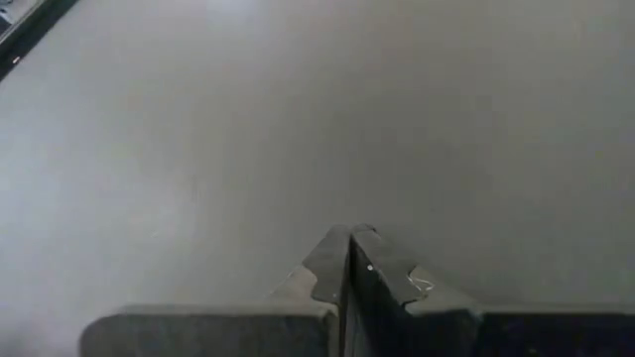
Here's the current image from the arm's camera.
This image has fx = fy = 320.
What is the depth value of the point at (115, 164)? The distance from the camera to the point at (115, 164) is 6.4 in.
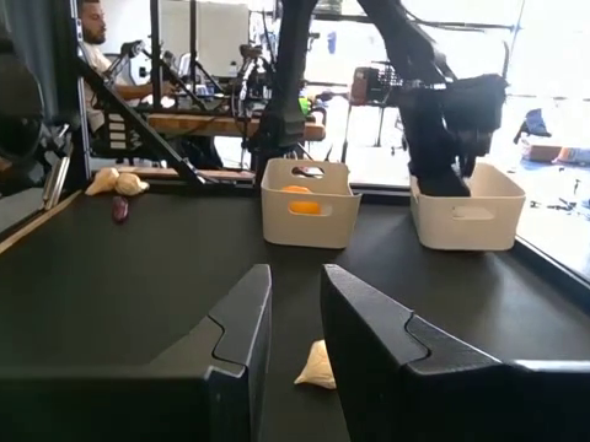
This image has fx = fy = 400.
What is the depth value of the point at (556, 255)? The distance from the camera to the point at (556, 255) is 22.3 in.
